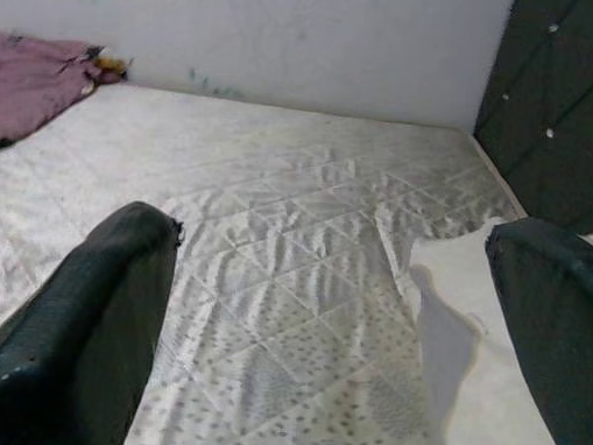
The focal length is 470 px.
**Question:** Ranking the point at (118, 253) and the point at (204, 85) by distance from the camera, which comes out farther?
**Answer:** the point at (204, 85)

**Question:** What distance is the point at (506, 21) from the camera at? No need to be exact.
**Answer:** 1222mm

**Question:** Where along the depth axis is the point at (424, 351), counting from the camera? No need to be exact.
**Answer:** 575mm

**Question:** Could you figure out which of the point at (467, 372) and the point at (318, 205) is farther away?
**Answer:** the point at (318, 205)

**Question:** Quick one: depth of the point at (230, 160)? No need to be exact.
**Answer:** 1051mm

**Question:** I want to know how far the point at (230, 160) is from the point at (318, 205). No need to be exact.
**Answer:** 250mm

